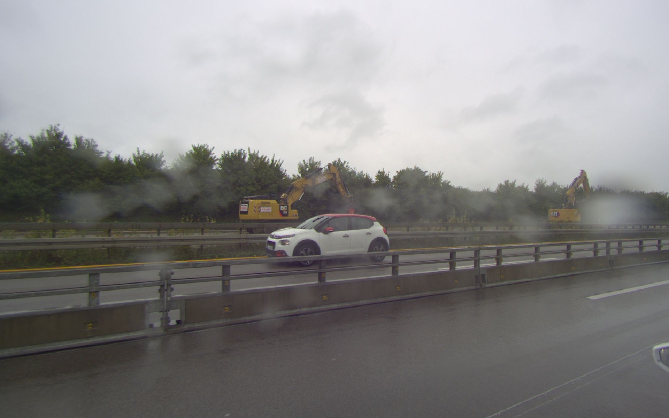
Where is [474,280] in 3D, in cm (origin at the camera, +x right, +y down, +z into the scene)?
(292, 142, 729)

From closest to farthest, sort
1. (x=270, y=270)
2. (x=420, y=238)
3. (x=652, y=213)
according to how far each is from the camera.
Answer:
(x=270, y=270)
(x=652, y=213)
(x=420, y=238)

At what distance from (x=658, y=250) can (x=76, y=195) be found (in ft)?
125

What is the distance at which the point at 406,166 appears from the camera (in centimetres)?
5126

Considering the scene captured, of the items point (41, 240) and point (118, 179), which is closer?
point (41, 240)

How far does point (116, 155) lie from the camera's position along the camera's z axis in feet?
104

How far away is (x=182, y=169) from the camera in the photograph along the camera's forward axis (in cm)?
3588

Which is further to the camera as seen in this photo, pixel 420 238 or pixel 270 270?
pixel 420 238

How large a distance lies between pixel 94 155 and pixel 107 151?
161 cm

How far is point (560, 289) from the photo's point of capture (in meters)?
9.09

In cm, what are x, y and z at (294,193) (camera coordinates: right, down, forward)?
(-346, -144, 2814)

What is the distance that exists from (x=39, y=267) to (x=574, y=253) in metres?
14.0

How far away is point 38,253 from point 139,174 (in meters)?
25.7

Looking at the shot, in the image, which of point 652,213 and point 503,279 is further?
point 652,213

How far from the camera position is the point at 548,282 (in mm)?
8382

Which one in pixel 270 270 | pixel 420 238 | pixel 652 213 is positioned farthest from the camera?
pixel 420 238

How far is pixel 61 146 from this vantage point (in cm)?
3026

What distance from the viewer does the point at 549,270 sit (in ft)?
27.5

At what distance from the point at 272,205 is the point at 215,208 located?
38.8 ft

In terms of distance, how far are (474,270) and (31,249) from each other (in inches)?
462

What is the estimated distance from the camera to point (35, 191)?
94.1 ft

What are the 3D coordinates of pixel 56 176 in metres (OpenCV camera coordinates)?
(-23.44, -2.81, 28.66)

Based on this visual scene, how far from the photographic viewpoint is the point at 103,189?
3078cm
